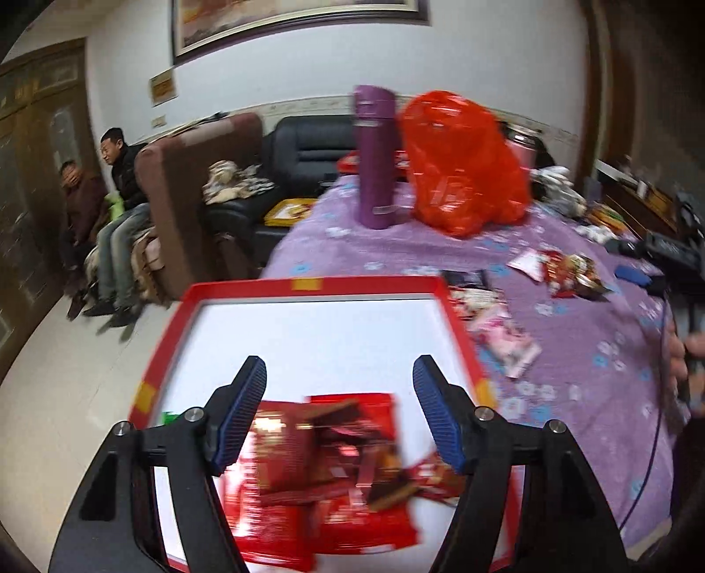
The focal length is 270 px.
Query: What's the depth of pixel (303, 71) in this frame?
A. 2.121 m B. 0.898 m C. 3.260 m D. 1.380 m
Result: D. 1.380 m
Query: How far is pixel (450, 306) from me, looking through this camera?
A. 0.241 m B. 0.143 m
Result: A. 0.241 m
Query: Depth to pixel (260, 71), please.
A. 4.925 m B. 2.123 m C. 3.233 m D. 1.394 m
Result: D. 1.394 m
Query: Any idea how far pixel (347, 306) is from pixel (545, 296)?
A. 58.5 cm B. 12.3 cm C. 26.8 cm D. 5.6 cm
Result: C. 26.8 cm
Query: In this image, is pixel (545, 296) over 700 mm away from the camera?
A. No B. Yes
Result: A. No
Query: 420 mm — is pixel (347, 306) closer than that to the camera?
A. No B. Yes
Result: B. Yes
